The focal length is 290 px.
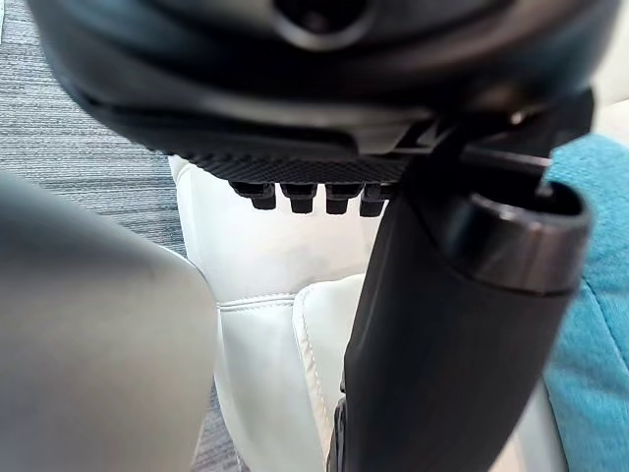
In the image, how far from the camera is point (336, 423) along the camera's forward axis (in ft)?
0.30

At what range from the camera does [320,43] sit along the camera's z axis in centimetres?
3.8

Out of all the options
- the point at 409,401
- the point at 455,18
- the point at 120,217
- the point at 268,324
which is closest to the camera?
the point at 455,18

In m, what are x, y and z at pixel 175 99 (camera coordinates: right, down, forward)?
(-0.024, -0.024, 0.046)

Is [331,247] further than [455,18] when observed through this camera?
Yes

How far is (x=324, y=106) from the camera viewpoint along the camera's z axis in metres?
0.05

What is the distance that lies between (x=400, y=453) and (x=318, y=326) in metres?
0.16

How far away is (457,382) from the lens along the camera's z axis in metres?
0.05

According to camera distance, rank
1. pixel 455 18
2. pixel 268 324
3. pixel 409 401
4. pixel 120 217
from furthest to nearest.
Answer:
pixel 120 217, pixel 268 324, pixel 409 401, pixel 455 18

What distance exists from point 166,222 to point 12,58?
1.141 ft

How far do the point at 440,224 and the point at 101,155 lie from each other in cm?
62.0

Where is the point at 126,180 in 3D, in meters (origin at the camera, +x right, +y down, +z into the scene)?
(-0.346, -0.123, 0.509)

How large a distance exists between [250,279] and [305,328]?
0.230 ft

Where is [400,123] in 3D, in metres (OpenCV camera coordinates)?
(0.012, -0.021, 0.048)

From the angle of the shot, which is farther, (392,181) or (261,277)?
(261,277)

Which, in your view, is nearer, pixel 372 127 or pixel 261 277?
pixel 372 127

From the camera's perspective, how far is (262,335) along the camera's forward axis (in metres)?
0.24

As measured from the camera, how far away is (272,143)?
0.172 ft

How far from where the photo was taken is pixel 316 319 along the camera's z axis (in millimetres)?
220

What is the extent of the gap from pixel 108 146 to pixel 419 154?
2.018 ft

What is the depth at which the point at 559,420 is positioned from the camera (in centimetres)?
18.2

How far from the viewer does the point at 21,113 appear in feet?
1.48
